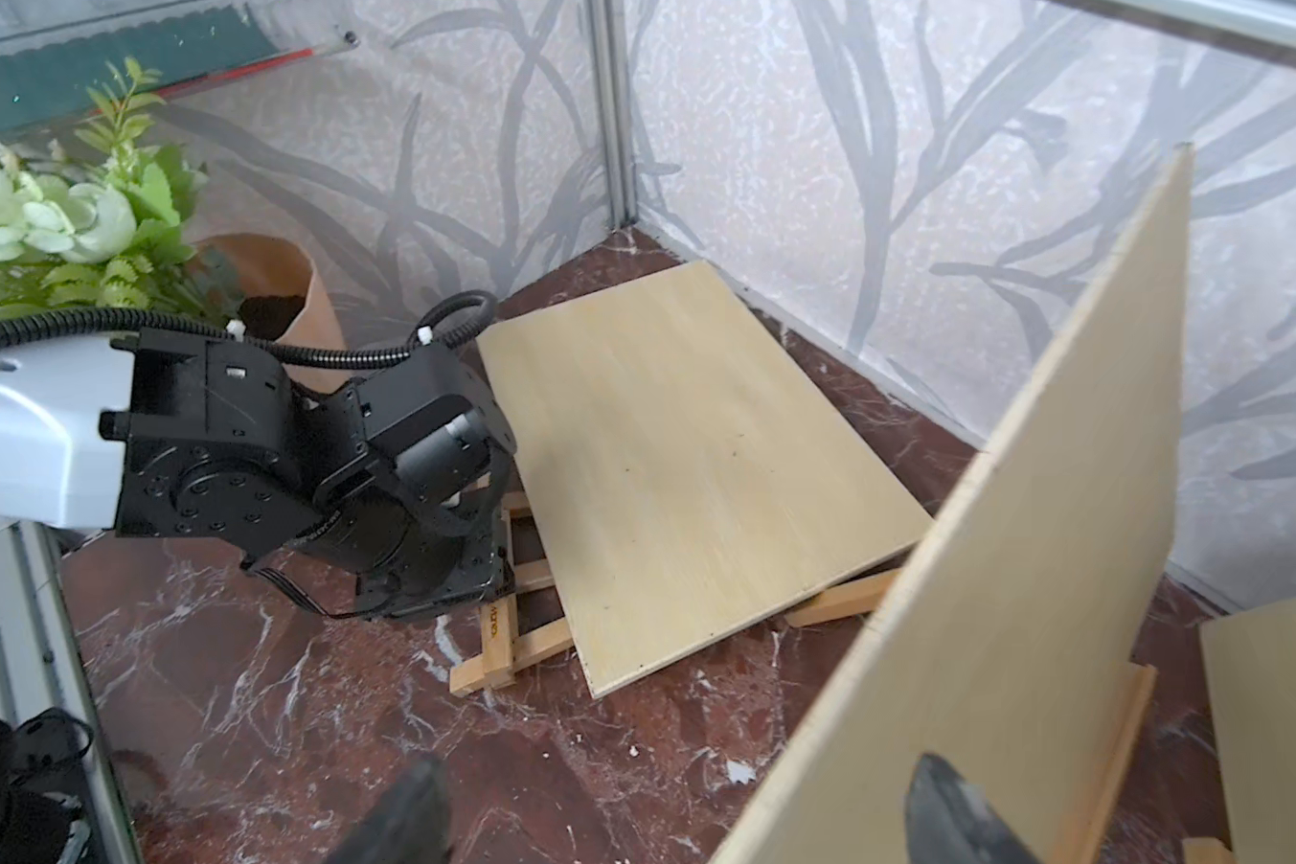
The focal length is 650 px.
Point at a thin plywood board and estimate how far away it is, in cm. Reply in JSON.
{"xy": [710, 492], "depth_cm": 56.3}
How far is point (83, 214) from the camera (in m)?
0.39
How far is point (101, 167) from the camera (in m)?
0.44
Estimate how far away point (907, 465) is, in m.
0.63
